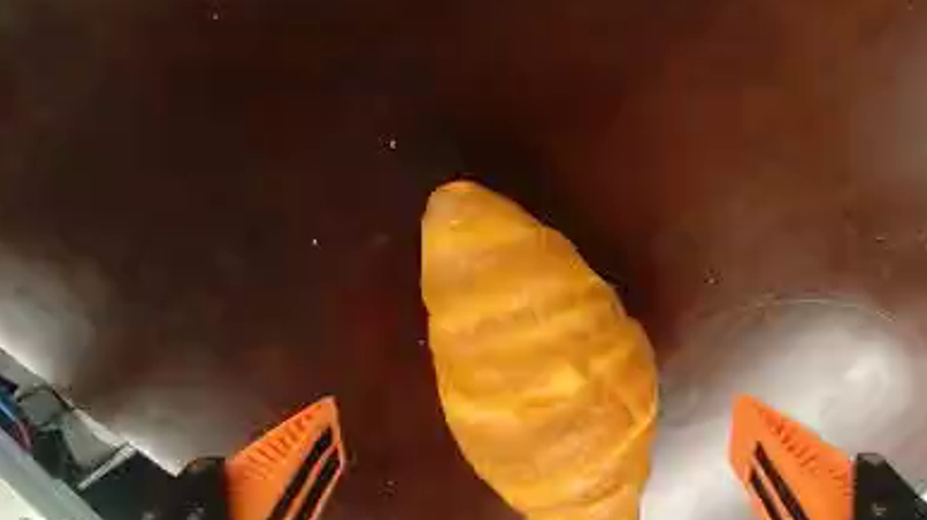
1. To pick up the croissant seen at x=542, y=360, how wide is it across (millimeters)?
65 mm
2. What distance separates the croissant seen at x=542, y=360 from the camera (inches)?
6.3 in
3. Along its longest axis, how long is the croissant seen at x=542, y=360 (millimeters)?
101 mm
